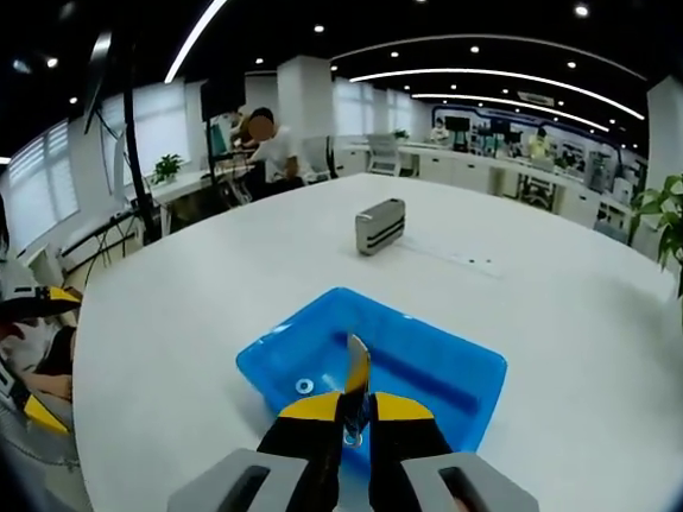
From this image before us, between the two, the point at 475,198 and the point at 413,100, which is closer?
the point at 475,198

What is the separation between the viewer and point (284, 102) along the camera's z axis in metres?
3.506

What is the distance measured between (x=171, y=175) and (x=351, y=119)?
408.0 centimetres

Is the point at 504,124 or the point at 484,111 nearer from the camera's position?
the point at 504,124

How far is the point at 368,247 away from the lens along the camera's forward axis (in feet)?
1.277

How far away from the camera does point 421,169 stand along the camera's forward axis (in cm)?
248.3

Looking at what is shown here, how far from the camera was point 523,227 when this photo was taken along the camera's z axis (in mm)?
501

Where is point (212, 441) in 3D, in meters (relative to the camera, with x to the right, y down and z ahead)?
(-0.109, 0.148, 0.142)

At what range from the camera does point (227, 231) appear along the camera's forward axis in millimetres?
559

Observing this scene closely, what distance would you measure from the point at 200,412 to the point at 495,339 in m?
0.304

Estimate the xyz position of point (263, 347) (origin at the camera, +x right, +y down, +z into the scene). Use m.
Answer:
(-0.061, 0.069, 0.177)

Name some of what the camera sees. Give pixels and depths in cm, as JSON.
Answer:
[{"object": "inner washer", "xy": [305, 386], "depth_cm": 19.4}]

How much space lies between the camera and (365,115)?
5239 mm

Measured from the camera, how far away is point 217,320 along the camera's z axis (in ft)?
0.917

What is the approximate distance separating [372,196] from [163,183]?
8.912ft

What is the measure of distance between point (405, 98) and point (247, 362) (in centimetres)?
704.1

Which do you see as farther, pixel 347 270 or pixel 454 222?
pixel 454 222

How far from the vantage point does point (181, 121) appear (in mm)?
3180
